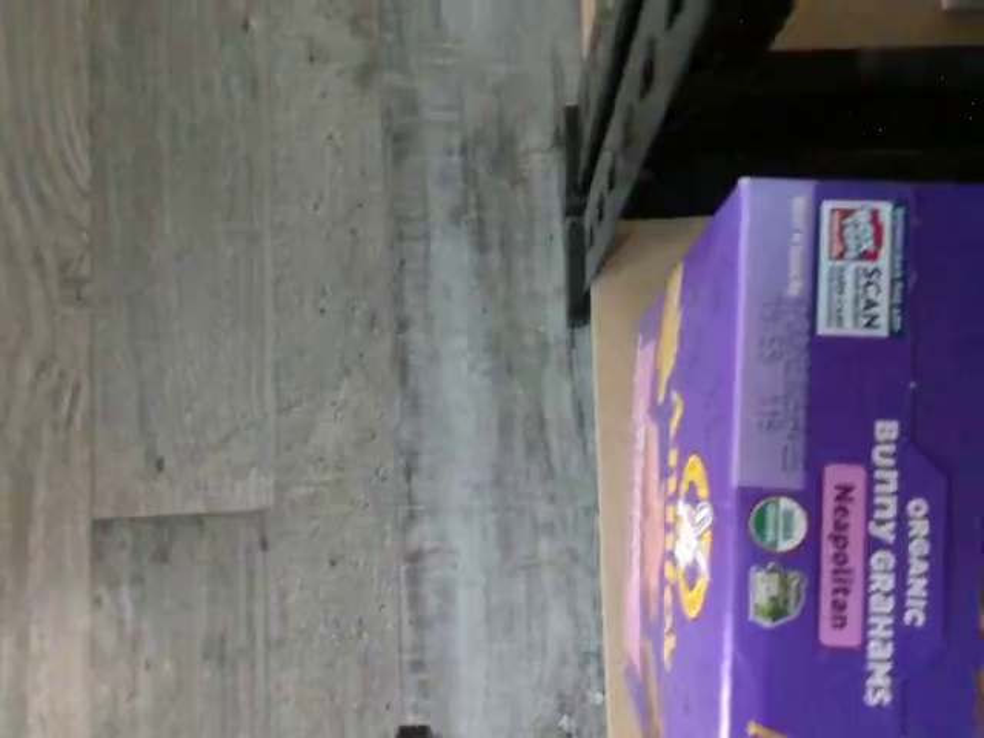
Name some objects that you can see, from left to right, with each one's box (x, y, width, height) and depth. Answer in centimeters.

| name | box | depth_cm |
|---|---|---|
| black metal shelf | [564, 0, 420, 323] | 31.4 |
| purple cracker box | [626, 180, 358, 558] | 16.4 |

